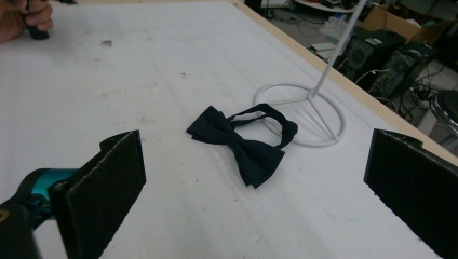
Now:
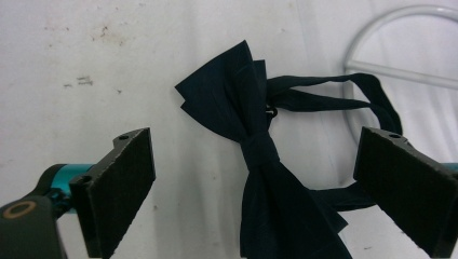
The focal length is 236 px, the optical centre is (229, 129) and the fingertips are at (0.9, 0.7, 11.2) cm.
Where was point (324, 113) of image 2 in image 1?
[253, 123]
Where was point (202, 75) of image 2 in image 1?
[197, 123]
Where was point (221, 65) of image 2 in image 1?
[204, 117]
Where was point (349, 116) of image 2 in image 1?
[264, 122]
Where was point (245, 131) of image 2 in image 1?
[226, 133]
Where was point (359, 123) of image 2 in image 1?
[270, 124]
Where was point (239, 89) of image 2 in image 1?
[216, 120]
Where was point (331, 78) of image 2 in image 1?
[250, 110]
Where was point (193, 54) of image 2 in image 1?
[188, 118]
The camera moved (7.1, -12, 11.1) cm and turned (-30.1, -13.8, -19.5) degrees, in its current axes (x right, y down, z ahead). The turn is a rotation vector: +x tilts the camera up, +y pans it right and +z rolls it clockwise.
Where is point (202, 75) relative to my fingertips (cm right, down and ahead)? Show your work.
In image 1: (197, 123)
Lens distortion: small
With the camera's turn undone = (197, 123) rotated by (30.1, 13.8, 19.5) degrees = (283, -16)
Disparity in y = -16 - 75 = -91 px
Pixels from centre = -16 - 129 = -145 px
Depth = (focal length * move down - pixels from centre * move ahead) / disparity = (236 * (-12) - (-145) * 11.1) / (-91) = (-2832 - (-1609.5)) / (-91) = -1222.5 / (-91) = 13.4 cm
Right of the camera = (x - centre x) * depth / focal length = (202 - 229) * 13.4 / 236 = -1.5 cm
Down from the camera = (y - centre y) * depth / focal length = (75 - 129) * 13.4 / 236 = -3.1 cm
From the fingertips = (right, down, depth) - fingertips = (-1.5, -3.1, 13.4) - (0.9, 0.7, 11.2) = (-2.4, -3.8, 2.2) cm
Is that point where the fingertips would close? no
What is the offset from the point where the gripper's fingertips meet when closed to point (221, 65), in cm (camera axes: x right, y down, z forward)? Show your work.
In image 1: (204, 117)
Lens distortion: small
With the camera's turn undone = (204, 117) rotated by (30.1, 13.8, 19.5) degrees = (293, -22)
Disparity in y = -22 - 65 = -87 px
Pixels from centre = -22 - 129 = -151 px
Depth = (focal length * move down - pixels from centre * move ahead) / disparity = (236 * (-12) - (-151) * 11.1) / (-87) = (-2832 - (-1676.1)) / (-87) = -1155.9 / (-87) = 13.3 cm
Right of the camera = (x - centre x) * depth / focal length = (221 - 229) * 13.3 / 236 = -0.5 cm
Down from the camera = (y - centre y) * depth / focal length = (65 - 129) * 13.3 / 236 = -3.6 cm
From the fingertips = (right, down, depth) - fingertips = (-0.5, -3.6, 13.3) - (0.9, 0.7, 11.2) = (-1.4, -4.3, 2.1) cm
Is that point where the fingertips would close? no
